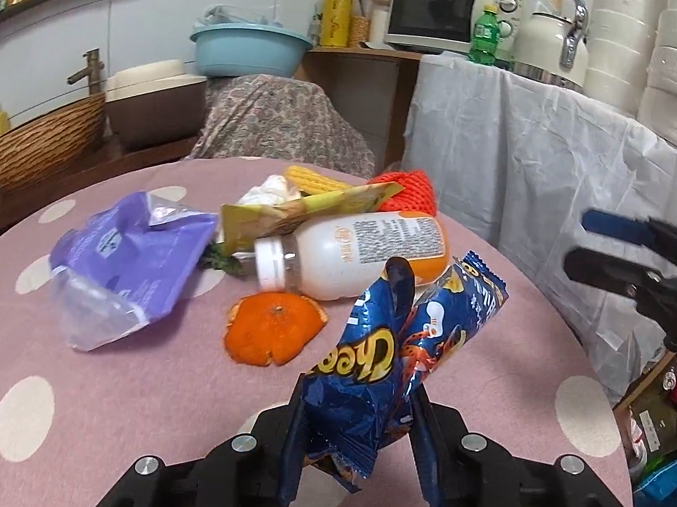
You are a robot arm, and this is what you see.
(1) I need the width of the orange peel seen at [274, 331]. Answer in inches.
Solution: roughly 2.5 inches
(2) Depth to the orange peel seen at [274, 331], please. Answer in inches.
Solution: roughly 7.8 inches
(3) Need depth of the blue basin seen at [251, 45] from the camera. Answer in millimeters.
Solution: roughly 606 millimeters
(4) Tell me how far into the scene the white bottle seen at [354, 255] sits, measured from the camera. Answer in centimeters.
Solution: roughly 21.6 centimeters
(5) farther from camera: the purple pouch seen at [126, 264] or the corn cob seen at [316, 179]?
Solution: the corn cob
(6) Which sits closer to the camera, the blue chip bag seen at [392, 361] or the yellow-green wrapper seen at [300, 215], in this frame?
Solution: the blue chip bag
